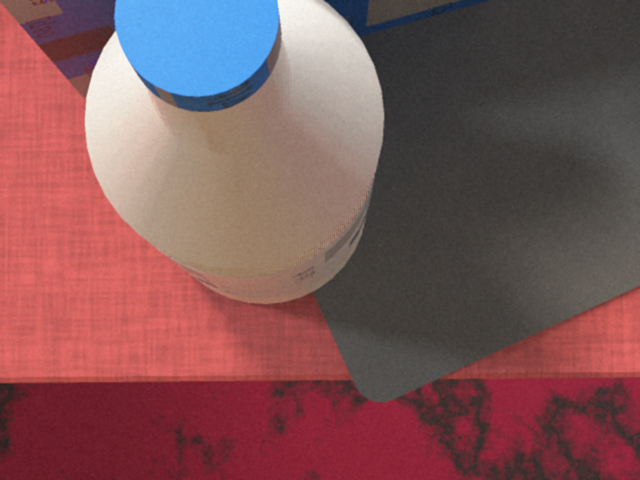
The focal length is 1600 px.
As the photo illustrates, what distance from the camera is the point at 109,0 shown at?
45.2cm

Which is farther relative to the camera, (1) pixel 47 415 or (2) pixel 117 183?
(1) pixel 47 415

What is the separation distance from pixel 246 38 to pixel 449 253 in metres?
0.31

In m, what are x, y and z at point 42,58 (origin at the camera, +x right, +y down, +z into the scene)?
(-0.104, -0.068, 0.598)

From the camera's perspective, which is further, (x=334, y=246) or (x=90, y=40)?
(x=90, y=40)

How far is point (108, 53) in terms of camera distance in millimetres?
400

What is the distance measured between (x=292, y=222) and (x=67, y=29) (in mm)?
121

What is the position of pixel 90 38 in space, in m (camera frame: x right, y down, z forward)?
(-0.070, -0.062, 0.488)

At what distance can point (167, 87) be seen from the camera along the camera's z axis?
290 mm

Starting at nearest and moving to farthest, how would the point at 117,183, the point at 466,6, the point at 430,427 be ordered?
the point at 117,183
the point at 466,6
the point at 430,427

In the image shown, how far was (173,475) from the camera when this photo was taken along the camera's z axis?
1.42 metres

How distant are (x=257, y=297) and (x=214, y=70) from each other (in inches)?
10.11

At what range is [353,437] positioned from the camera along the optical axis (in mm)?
1419

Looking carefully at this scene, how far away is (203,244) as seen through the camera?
0.39 m

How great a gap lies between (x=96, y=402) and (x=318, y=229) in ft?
3.46

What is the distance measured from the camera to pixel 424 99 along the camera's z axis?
59.4 centimetres

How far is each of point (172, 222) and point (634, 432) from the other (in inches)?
42.96

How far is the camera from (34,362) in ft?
1.93

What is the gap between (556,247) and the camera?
58.9cm

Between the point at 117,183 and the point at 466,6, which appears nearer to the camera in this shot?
the point at 117,183

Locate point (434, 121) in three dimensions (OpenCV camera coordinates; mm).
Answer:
(43, -44, 593)

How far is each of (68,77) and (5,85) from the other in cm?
7.5

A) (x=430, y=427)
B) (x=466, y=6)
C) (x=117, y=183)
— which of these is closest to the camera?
(x=117, y=183)
